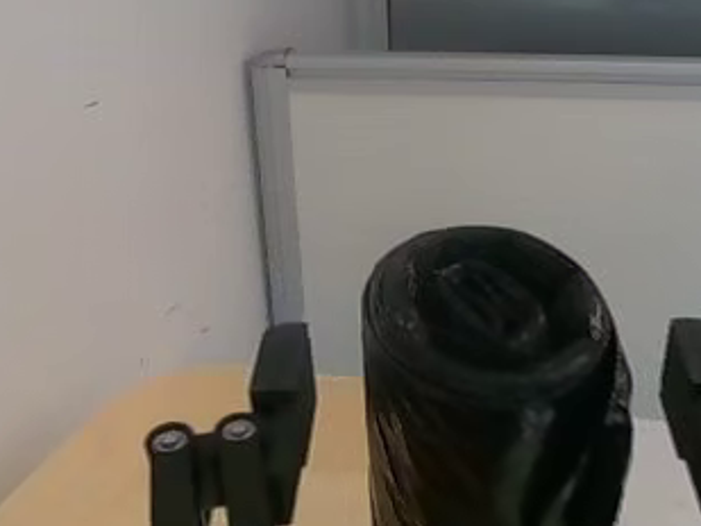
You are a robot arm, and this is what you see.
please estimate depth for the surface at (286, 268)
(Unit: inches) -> 33.6 inches
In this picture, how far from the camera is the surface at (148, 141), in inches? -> 25.2 inches
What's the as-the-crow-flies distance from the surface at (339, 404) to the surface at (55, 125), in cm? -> 23.1 centimeters
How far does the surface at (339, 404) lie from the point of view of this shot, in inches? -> 21.5 inches
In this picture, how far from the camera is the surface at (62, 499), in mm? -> 510 millimeters
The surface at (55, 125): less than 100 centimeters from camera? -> yes
